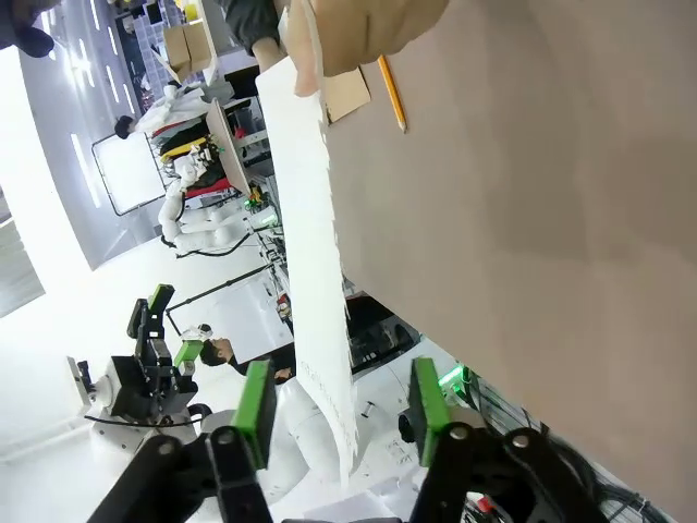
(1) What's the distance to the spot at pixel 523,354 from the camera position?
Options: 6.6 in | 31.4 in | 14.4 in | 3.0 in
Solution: 14.4 in
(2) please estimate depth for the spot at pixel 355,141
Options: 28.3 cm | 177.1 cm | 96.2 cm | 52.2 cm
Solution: 52.2 cm
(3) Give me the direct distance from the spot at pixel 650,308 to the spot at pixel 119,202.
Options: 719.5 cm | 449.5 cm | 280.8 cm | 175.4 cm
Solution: 449.5 cm
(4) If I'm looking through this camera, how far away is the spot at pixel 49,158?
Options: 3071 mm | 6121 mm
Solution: 3071 mm
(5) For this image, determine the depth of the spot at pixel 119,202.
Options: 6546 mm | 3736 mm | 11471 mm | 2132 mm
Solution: 3736 mm
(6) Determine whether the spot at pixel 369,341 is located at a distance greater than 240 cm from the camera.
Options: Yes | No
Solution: Yes
